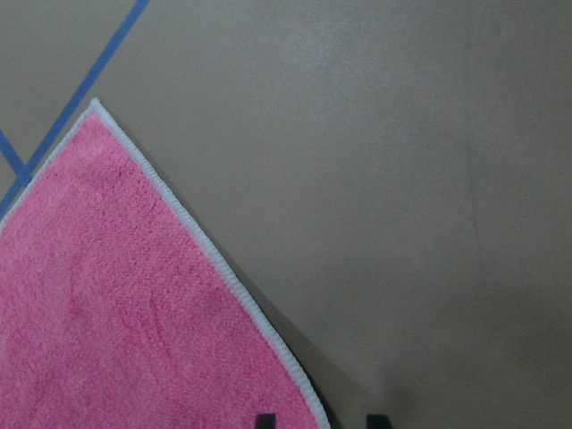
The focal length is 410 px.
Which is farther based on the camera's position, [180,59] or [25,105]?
[25,105]

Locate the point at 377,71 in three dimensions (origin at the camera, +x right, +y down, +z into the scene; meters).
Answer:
(0.041, -0.064, 0.186)

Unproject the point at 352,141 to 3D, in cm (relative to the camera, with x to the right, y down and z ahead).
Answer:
(3.0, -3.2, 18.5)

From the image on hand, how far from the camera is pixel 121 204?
0.235 metres

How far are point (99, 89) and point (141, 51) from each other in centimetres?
3.8

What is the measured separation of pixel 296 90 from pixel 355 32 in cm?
3.8

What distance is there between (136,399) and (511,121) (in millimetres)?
212

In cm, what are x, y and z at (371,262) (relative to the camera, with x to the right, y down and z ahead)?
(3.6, 2.1, 17.3)

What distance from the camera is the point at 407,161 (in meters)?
0.174

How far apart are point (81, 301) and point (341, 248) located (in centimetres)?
15.4

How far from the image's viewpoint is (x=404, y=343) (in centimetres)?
16.2

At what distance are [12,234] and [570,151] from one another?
0.312 m

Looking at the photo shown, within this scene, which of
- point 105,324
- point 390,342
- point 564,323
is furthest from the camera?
point 105,324

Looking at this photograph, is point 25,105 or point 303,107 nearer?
point 303,107

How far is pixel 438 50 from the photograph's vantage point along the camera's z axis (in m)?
0.176

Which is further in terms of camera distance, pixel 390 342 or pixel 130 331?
pixel 130 331

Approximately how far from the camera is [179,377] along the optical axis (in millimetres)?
198

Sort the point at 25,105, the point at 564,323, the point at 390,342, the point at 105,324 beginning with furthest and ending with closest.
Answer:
the point at 25,105
the point at 105,324
the point at 390,342
the point at 564,323

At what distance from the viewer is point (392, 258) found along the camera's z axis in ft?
0.556

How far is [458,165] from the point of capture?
0.540ft

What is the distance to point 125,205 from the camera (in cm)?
23.3

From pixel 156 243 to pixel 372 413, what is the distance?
133 millimetres

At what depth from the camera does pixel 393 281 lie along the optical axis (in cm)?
16.8
